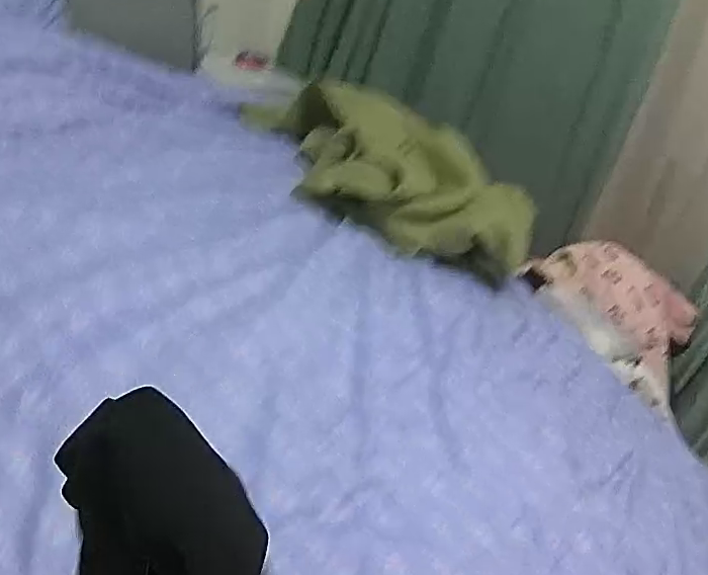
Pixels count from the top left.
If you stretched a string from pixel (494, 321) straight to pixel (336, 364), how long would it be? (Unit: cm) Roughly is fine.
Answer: About 43 cm apart.
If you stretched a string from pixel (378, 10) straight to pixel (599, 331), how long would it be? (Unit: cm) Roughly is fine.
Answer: About 138 cm apart.
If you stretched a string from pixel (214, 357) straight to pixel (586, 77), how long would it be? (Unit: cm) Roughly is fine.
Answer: About 161 cm apart.
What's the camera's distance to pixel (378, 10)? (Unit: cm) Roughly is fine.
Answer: I'd estimate 211 cm.
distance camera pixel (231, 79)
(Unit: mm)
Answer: That's 2124 mm.
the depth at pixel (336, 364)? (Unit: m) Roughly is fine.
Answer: Around 0.80 m.
